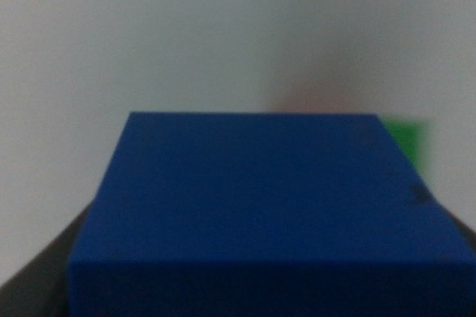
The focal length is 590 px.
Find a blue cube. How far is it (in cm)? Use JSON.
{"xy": [265, 214], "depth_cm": 10.5}
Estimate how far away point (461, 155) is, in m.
0.304
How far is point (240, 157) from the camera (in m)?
0.130
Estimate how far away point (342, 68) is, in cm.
30.3
